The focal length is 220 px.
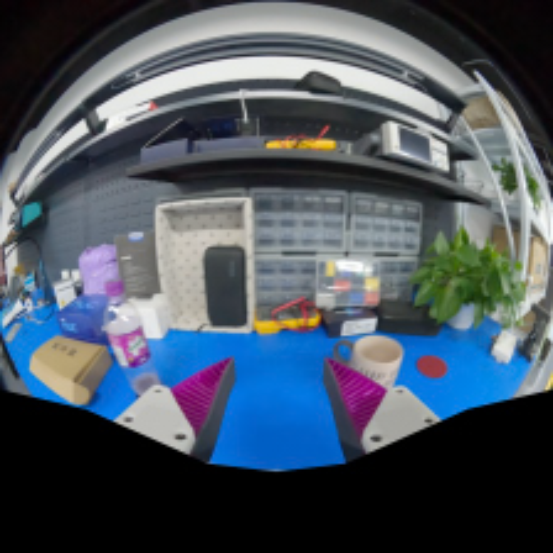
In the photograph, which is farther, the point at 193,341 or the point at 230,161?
the point at 193,341

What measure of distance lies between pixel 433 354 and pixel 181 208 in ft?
2.469

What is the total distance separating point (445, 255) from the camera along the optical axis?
0.450 m

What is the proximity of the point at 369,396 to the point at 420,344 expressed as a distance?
0.514m

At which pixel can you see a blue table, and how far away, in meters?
(277, 371), 0.416 meters

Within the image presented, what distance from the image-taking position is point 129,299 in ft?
1.737

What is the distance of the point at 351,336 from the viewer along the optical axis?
532 millimetres

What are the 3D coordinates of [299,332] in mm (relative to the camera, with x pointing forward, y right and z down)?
(568, 62, 152)

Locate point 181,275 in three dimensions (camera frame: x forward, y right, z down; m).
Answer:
(0.591, -0.280, -0.002)

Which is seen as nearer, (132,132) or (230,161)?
(230,161)

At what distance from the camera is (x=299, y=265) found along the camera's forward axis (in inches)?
24.43

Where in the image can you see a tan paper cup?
(378, 361)

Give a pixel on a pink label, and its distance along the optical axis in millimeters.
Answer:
(129, 344), 230 millimeters

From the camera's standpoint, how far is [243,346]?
502 mm

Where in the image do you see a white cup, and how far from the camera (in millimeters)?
(154, 317), 490 millimeters

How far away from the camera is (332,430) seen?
263mm

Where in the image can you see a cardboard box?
(70,369)

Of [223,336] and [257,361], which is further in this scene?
[223,336]

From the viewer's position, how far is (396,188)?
718 mm

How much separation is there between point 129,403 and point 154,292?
1.200 ft

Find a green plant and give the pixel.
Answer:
(465, 277)

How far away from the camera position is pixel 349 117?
1.766 feet

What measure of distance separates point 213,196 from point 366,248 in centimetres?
46.7
